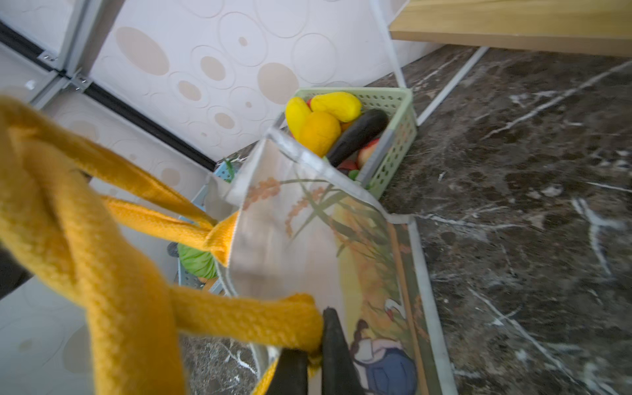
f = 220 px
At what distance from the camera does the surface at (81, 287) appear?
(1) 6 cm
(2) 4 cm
(1) 6 cm
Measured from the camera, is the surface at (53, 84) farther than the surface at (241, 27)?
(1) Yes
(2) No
(1) Yes
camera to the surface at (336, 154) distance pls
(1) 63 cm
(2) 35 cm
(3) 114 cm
(2) 35 cm
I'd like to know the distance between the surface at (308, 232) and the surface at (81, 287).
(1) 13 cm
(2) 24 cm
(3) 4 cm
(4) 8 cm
(1) 13 cm
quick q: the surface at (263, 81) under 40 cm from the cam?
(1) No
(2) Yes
(1) No
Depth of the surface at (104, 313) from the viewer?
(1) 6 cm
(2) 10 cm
(1) 6 cm
